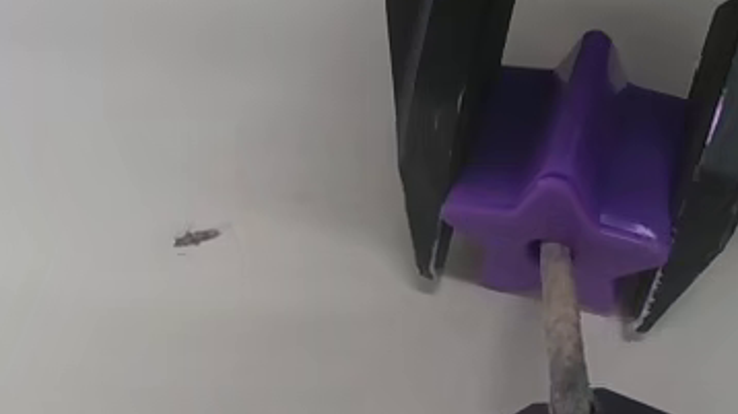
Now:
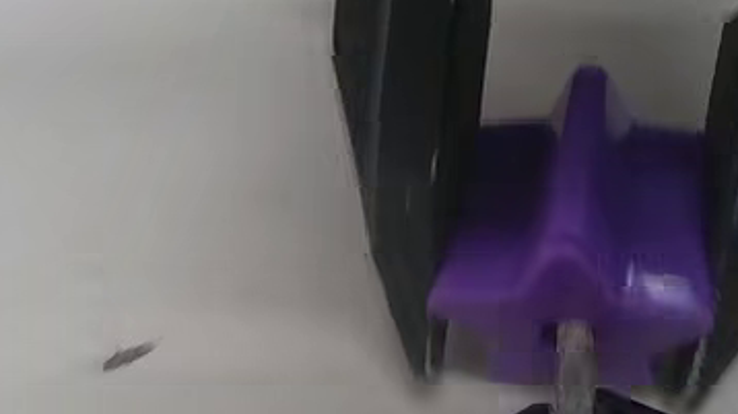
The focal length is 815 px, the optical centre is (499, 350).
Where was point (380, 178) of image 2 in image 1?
[405, 105]
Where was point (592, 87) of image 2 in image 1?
[597, 51]
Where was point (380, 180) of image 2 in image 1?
[405, 107]
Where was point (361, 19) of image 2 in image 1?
out of view
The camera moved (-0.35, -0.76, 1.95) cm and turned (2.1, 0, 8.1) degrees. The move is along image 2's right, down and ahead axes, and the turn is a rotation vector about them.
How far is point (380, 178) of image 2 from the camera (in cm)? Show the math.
In image 1: (405, 105)
Lens distortion: small
Without the rotation = (405, 105) rotated by (-2.1, 0, -8.1) degrees = (375, 153)
Shift in y = 153 - 178 = -25 px
Pixels from centre = 153 - 350 = -197 px
Depth = (focal length * move down - pixels from centre * move ahead) / shift = (815 * (-0.76) - (-197) * 1.95) / (-25) = (-619.4 - (-384.15)) / (-25) = -235.25 / (-25) = 9.4 cm
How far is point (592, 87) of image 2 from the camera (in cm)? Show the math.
In image 1: (597, 51)
Lens distortion: small
Without the rotation = (597, 51) rotated by (-2.1, 0, -8.1) degrees = (555, 74)
Shift in x = 555 - 592 = -37 px
Pixels from centre = 555 - 499 = 56 px
Depth = (focal length * move right - pixels from centre * move ahead) / shift = (815 * (-0.35) - 56 * 1.95) / (-37) = (-285.25 - 109.2) / (-37) = -394.45 / (-37) = 10.7 cm
